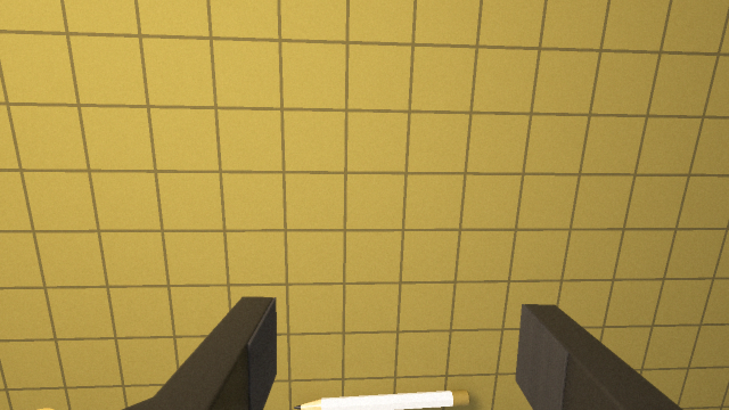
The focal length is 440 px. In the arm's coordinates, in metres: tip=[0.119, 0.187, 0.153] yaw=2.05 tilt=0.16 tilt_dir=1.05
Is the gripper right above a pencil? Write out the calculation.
Pencil: pixel (392, 401)
Going straight down, the gripper lands at: (362, 202)
Gap right in the picture: about 0.020 m
Gap up in the picture: about -0.122 m
Picture right, in the arm's axes = (cos(yaw), sin(yaw)) = (cos(2.05), sin(2.05)) = (-0.461, 0.887)
Picture up, in the arm's axes = (-sin(yaw), cos(yaw)) = (-0.887, -0.461)
Move = gap right * picture right + gap up * picture up = 0.020 * (-0.461, 0.887) + (-0.122) * (-0.887, -0.461) = (0.099, 0.074) m
New position = tip + move = (0.119, 0.187) + (0.099, 0.074) = (0.218, 0.261) m
Distance to move = sqrt(0.099^2 + 0.074^2) = 0.124 m
Lined up (within 0.02 m)? 0.124 >= 0.02, so no
